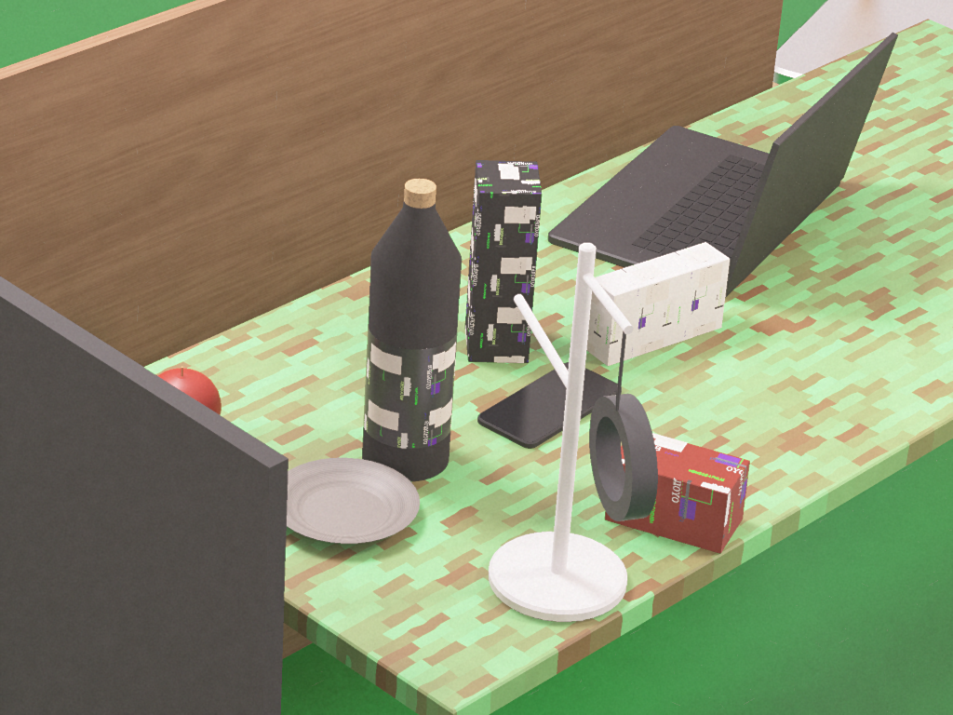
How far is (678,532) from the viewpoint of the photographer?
9.459 feet

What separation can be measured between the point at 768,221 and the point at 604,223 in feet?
0.676

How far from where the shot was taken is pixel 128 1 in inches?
220.65

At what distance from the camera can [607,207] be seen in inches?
135.05

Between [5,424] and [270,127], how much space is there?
989 mm

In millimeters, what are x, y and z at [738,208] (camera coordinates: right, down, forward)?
(304, -174, 3445)

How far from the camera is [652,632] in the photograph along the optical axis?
13.195 ft

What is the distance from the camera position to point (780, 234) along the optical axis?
337.8cm

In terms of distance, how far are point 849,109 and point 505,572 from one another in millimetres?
847

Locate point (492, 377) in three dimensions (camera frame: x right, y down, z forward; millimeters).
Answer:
(17, 21, 3124)

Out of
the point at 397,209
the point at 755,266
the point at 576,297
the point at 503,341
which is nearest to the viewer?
the point at 576,297

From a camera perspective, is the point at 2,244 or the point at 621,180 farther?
the point at 621,180

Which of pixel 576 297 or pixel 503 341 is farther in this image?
pixel 503 341

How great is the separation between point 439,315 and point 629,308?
0.340 metres

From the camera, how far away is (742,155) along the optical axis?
3.558 meters

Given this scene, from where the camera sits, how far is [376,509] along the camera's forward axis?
2.899 m

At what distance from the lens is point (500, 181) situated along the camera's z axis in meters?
3.062

